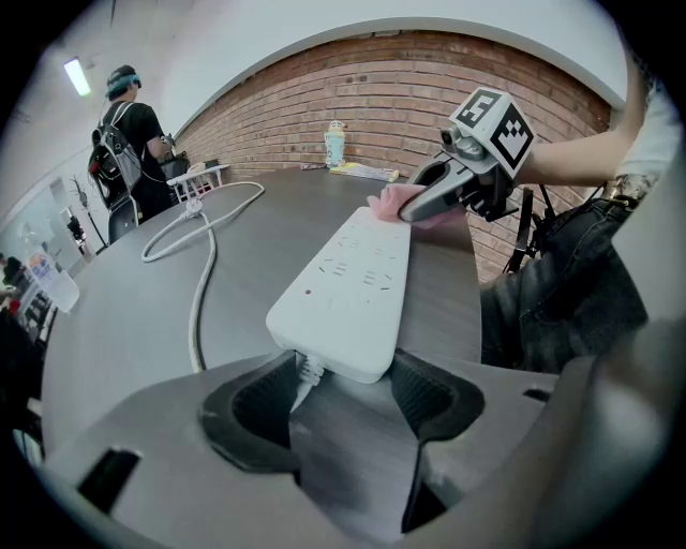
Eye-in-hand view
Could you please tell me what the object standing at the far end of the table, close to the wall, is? It is a light blue and white bottle.
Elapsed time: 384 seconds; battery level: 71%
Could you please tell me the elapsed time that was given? The elapsed time given is 384 seconds.
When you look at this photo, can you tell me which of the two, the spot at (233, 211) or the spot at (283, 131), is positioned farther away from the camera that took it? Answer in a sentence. For the spot at (233, 211) versus the spot at (283, 131), the deeper object is the spot at (283, 131).
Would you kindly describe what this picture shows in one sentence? A fisheye view shows a white power strip on a dark table between the black jaws of a gripper, while another hand-held gripper with printed square markers holds a pink cloth against its far end, and a person with a backpack stands in the background.
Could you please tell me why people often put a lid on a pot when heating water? A lid traps heat and steam, so the water comes to a boil faster.
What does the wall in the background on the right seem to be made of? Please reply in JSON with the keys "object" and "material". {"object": "wall", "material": "brick"}
